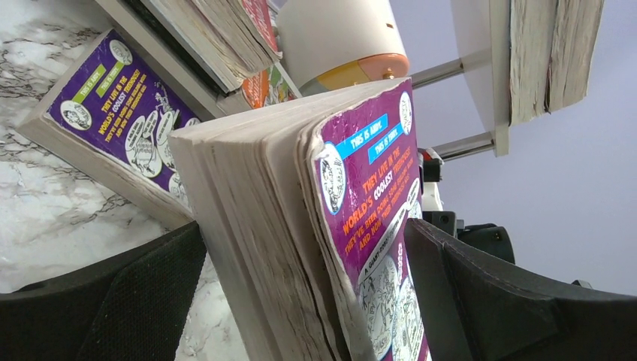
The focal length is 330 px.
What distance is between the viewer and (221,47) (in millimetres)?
281

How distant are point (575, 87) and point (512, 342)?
0.361 m

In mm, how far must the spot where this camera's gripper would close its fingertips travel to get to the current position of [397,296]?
56

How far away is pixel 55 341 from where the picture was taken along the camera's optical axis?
6.3 cm

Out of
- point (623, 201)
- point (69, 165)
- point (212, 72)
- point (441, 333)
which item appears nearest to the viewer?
point (441, 333)

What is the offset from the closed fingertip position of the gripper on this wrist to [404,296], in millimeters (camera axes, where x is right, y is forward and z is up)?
(49, 14, -38)

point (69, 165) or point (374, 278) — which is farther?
point (69, 165)

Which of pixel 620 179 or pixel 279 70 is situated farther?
pixel 620 179

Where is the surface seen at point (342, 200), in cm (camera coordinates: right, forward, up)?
(0.7, 10.5, -0.5)

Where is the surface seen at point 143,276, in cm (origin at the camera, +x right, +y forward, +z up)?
(-5.1, 9.3, -2.6)

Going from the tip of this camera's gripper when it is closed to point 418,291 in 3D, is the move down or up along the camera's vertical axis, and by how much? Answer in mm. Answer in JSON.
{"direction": "down", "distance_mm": 25}

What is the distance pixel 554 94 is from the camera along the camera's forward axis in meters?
0.331

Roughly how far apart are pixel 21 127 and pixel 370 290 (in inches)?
10.35

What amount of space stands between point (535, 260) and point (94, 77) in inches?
35.45

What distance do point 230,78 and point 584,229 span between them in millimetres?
827

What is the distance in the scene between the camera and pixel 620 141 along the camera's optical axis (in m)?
0.692

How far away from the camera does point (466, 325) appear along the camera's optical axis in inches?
3.51

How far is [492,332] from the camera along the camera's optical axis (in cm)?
7.6

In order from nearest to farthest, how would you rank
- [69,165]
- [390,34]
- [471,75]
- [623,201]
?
[69,165]
[471,75]
[390,34]
[623,201]

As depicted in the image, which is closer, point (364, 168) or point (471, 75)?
point (364, 168)

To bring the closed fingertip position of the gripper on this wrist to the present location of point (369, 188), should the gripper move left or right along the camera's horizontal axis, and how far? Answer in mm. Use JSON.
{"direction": "right", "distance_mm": 26}

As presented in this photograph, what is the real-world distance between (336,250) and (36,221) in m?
0.241

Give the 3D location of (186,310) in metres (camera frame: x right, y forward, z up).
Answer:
(-0.051, 0.122, -0.047)

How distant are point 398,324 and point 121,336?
11.7 centimetres

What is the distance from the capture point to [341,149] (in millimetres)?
107

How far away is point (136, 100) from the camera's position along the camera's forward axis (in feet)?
0.988

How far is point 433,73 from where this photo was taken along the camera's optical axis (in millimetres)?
528
